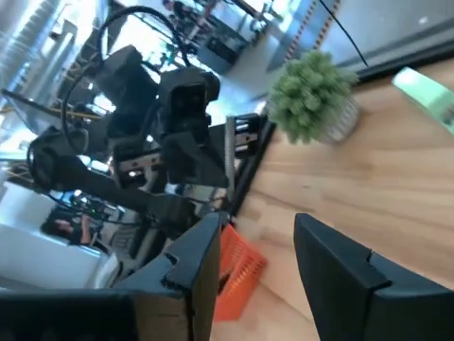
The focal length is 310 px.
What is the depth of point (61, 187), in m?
0.572
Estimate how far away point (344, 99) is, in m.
0.466
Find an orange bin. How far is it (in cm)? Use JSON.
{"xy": [244, 261], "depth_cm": 52.7}
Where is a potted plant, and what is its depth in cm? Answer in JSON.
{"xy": [313, 108], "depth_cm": 44.9}
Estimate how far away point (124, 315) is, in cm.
3.5
